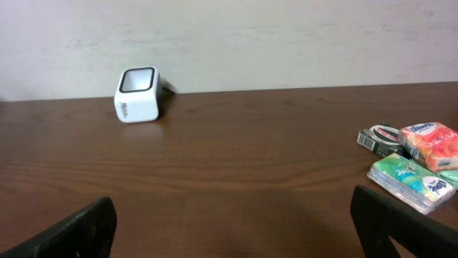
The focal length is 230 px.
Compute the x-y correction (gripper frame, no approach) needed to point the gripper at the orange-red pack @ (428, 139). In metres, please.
Shift 0.267 m right and 0.070 m down.

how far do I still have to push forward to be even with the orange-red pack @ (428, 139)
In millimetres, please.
Approx. 203 mm.

